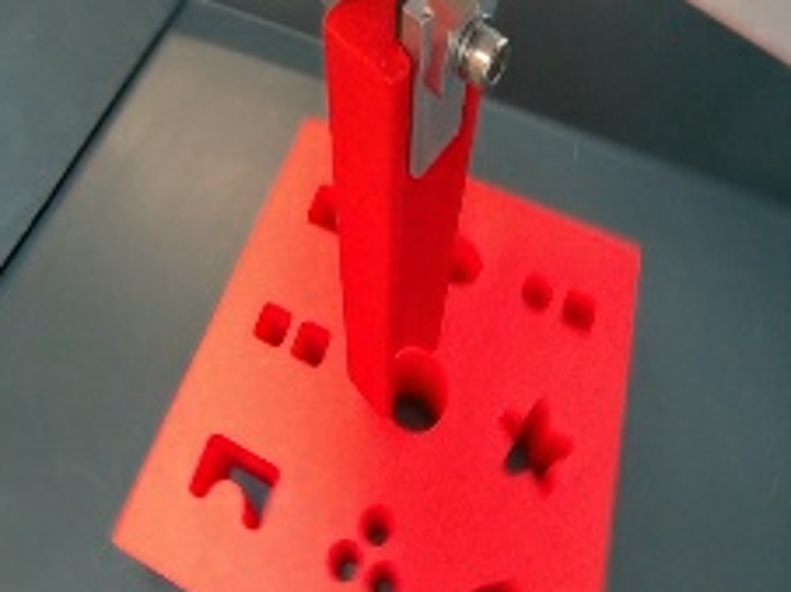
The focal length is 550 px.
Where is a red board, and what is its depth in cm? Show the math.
Location: (372, 544)
Edges: (200, 348), (609, 512)
Size in the image = √((609 - 200)² + (512 - 348)²) = 441 px
Actual size ≈ 22.8 cm
Distance from the camera = focal length × actual size / size in the image = 550 × 22.8 / 441 = 28.4 cm
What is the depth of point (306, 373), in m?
0.31
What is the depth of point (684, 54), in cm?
37.8
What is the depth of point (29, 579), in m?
0.31
